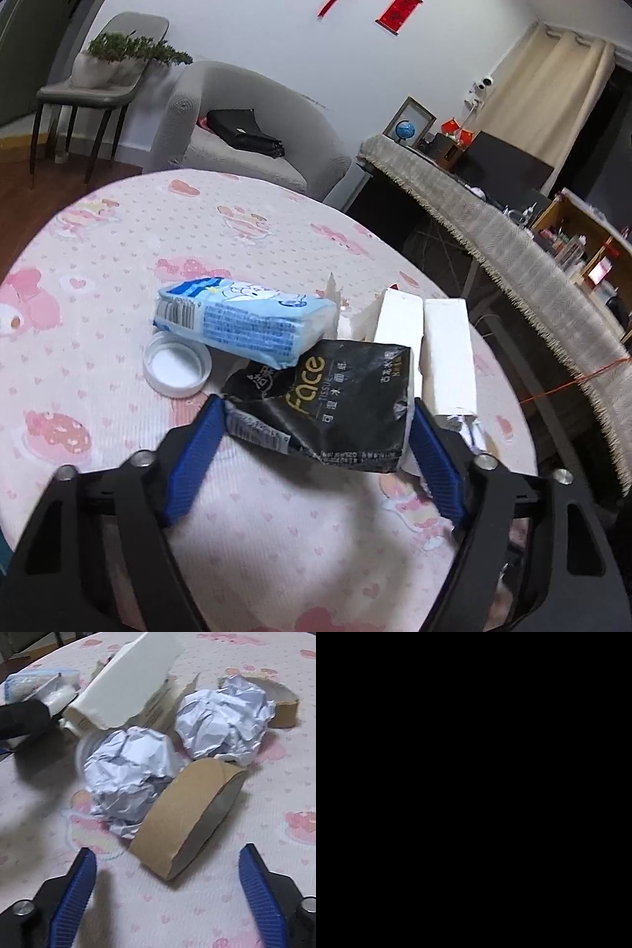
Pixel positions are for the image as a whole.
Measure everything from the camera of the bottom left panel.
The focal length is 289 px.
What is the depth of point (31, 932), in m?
0.067
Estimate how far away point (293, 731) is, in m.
0.183
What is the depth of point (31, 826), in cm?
15.1
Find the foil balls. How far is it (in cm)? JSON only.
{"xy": [130, 778], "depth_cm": 12.0}
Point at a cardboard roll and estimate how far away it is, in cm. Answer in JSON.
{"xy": [189, 820], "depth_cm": 11.2}
